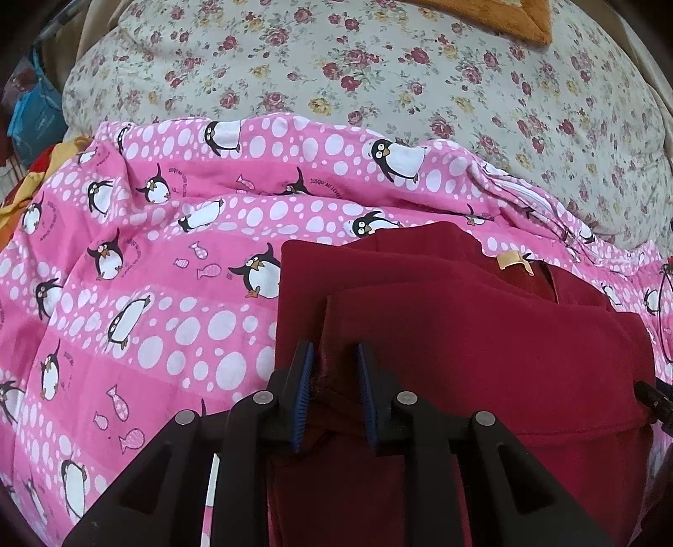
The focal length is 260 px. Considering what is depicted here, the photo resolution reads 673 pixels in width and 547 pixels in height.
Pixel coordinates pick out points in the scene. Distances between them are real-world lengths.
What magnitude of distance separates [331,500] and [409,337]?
0.09 metres

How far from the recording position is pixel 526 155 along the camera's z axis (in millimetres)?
237

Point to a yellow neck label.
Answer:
(510,261)

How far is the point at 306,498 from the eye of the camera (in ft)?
0.29

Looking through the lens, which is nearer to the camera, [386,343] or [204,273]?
[386,343]

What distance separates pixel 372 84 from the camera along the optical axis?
9.20 inches

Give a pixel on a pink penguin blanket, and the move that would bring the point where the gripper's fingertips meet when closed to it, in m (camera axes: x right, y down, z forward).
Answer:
[147,261], offset (-0.181, -0.055, 0.069)

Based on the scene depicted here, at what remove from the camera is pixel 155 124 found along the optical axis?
9.16 inches

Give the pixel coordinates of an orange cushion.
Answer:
(504,16)

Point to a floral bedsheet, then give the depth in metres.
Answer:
(377, 71), 0.228 metres

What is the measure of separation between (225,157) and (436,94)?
260 mm

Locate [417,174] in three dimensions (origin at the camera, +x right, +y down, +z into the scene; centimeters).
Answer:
(8.0, -10.5, 22.9)

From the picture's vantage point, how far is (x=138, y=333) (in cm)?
13.8

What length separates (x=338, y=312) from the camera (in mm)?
134

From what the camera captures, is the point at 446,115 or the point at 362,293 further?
the point at 446,115

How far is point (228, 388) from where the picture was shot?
130 millimetres

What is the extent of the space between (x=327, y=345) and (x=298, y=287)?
1.89 inches

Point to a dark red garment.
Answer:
(483, 336)

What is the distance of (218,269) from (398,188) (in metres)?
0.18

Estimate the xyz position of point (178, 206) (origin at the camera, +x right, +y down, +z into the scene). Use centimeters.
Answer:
(-17.8, -8.6, 24.5)

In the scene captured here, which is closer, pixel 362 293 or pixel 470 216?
pixel 362 293

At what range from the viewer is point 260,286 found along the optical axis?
0.18 metres
